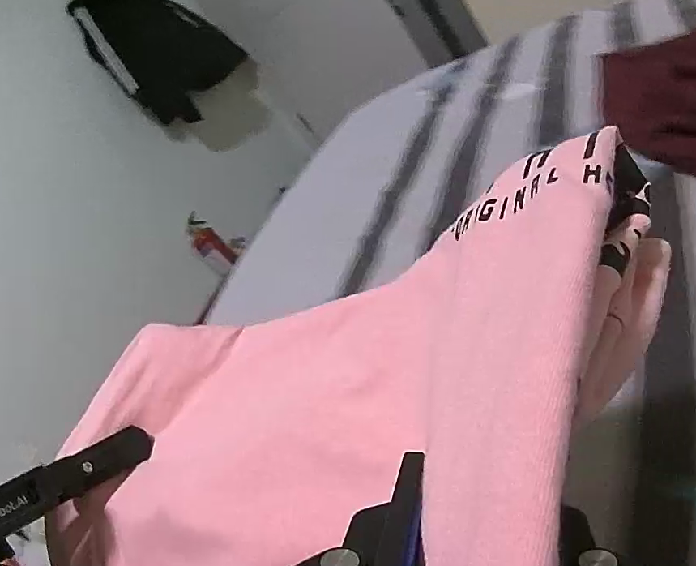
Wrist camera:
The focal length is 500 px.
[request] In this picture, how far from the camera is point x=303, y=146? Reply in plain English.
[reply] Point x=303, y=146 lies at roughly 264.7 centimetres from the camera.
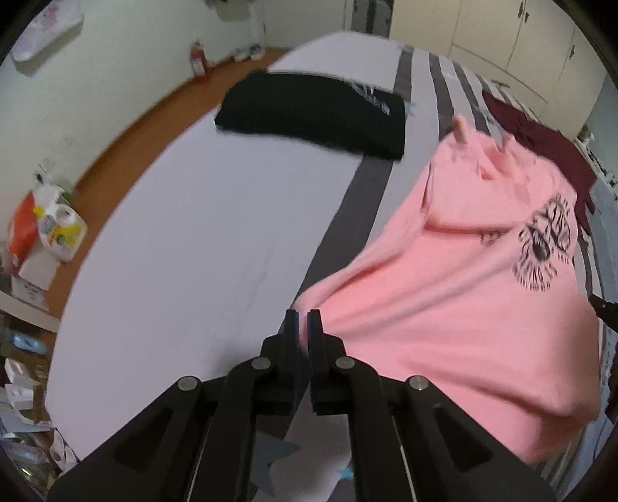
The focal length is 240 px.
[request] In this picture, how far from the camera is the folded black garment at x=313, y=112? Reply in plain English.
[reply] The folded black garment at x=313, y=112 lies at roughly 27.9 centimetres from the camera.
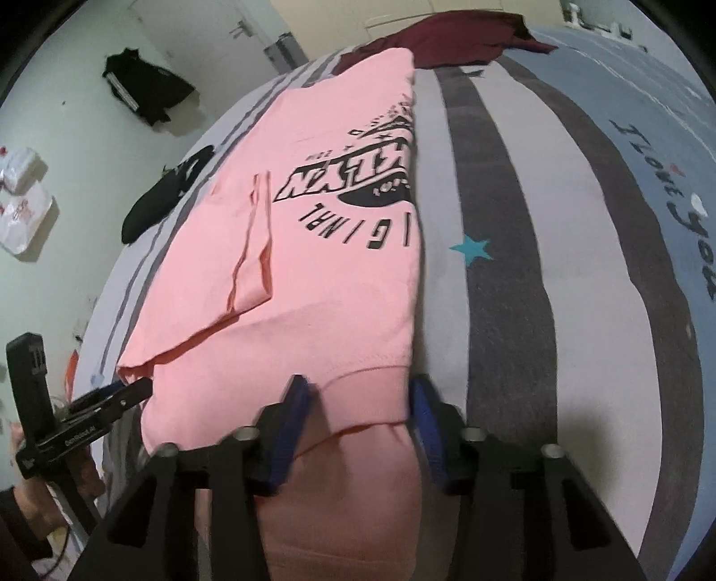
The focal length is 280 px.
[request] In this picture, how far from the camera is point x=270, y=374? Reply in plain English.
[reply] Point x=270, y=374 lies at roughly 13.5 centimetres from the camera.
